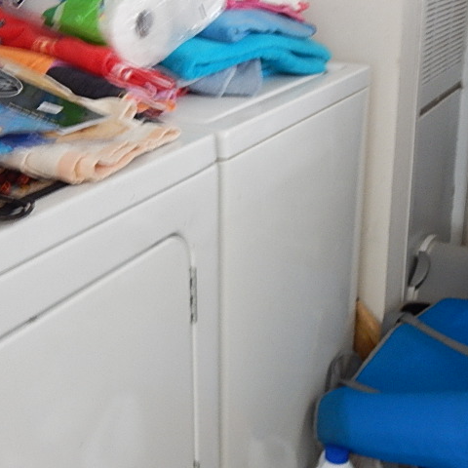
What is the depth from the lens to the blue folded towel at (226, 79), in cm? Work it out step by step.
Edge pixels: (187, 90), (261, 63)
Physical size across the view: about 14.7 cm
Size in the image = sqrt((261 - 187)^2 + (90 - 63)^2) = 79 px
Focal length: about 860 px
Depth = focal length * physical size / size in the image = 860 * 14.7 / 79 = 160.0 cm
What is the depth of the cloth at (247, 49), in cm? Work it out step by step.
Edge pixels: (159, 64), (330, 56)
Physical size across the view: about 34.1 cm
Size in the image = sqrt((330 - 159)^2 + (64 - 56)^2) = 171 px
Depth = focal length * physical size / size in the image = 860 * 34.1 / 171 = 171.5 cm
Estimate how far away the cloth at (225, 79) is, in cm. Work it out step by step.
Edge pixels: (187, 90), (261, 66)
Physical size across the view: about 14.6 cm
Size in the image = sqrt((261 - 187)^2 + (90 - 66)^2) = 78 px
Depth = focal length * physical size / size in the image = 860 * 14.6 / 78 = 161.0 cm
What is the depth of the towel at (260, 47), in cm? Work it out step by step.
Edge pixels: (159, 63), (330, 53)
Physical size across the view: about 33.9 cm
Size in the image = sqrt((330 - 159)^2 + (63 - 53)^2) = 171 px
Depth = focal length * physical size / size in the image = 860 * 33.9 / 171 = 170.5 cm
